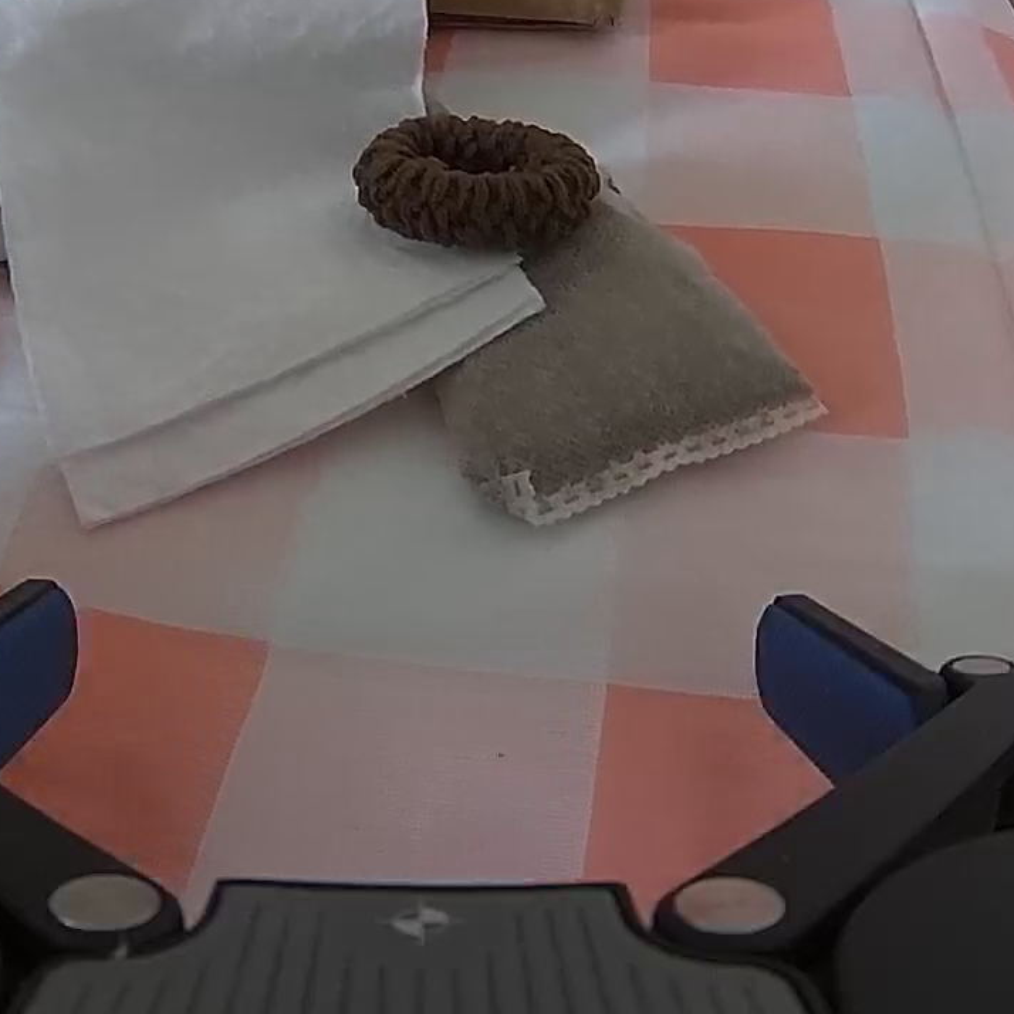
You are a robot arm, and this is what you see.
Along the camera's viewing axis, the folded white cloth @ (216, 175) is 0.216 metres out.
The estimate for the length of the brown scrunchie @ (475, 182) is 0.049 metres.
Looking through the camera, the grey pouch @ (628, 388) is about 0.185 metres away.
